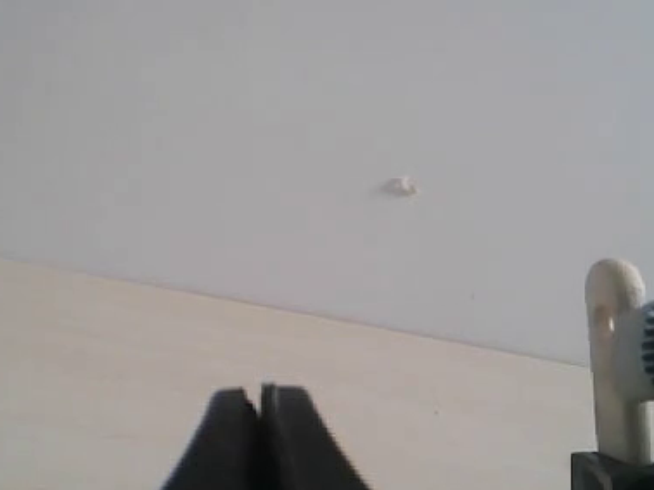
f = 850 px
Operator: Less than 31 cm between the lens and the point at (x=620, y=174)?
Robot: nope
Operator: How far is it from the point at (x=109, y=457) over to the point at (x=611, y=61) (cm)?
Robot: roughly 44.9 cm
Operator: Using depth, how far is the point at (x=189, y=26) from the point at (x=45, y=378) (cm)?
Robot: roughly 26.0 cm
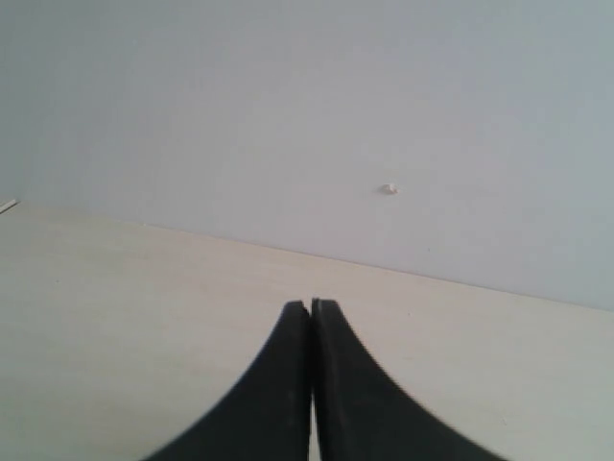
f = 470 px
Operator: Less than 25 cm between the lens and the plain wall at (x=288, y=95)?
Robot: nope
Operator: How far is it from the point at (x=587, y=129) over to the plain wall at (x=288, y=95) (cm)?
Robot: roughly 38.1 cm
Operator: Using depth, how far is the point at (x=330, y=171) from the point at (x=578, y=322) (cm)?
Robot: roughly 41.1 cm
